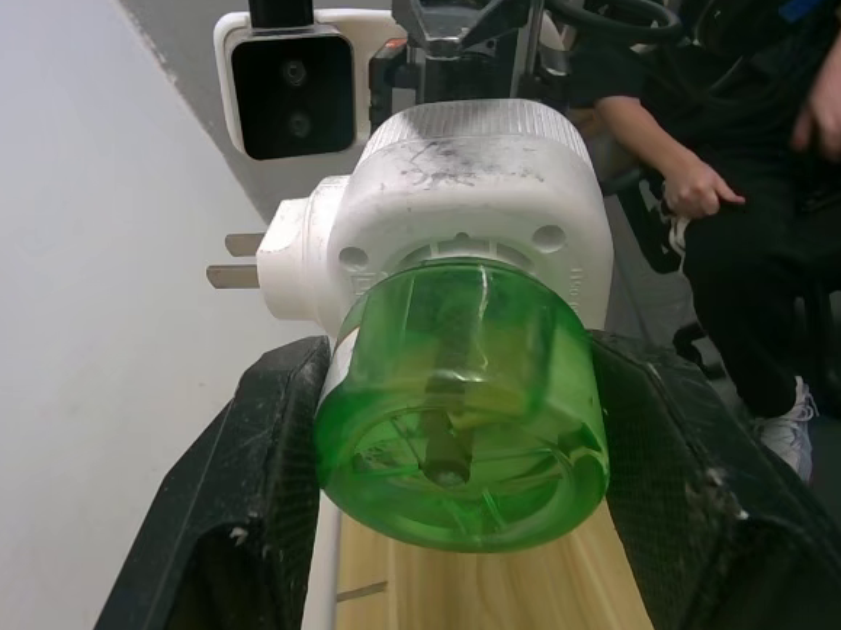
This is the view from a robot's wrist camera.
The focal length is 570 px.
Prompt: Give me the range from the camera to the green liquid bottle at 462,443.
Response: 7.4cm

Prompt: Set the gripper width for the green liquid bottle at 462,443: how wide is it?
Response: 3.7cm

